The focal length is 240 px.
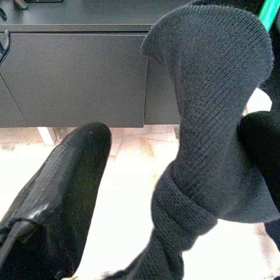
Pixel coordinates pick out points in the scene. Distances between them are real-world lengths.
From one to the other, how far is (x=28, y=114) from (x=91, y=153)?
29.08 inches

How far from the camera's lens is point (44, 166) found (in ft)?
0.220

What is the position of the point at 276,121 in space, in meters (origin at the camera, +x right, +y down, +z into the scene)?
(0.049, -0.007, 0.083)

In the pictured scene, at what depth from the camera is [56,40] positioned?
1.701 ft

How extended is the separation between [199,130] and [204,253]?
2.678 feet

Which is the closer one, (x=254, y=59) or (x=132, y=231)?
(x=254, y=59)

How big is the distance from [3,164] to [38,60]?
548mm

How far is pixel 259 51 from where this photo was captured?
7.3 centimetres

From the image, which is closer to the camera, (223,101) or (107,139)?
(223,101)

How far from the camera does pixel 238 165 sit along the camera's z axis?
0.299 feet

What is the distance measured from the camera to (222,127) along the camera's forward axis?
0.071 metres

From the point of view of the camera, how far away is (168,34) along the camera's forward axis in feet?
0.294

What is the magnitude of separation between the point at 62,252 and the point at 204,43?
0.242 ft

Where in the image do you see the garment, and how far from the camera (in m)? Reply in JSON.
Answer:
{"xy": [216, 117], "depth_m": 0.071}

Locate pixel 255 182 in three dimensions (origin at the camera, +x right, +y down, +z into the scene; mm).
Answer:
(48, 18, 97)

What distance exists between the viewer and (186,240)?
0.236 ft

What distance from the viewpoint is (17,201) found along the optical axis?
0.060 metres

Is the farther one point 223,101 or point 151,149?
point 151,149
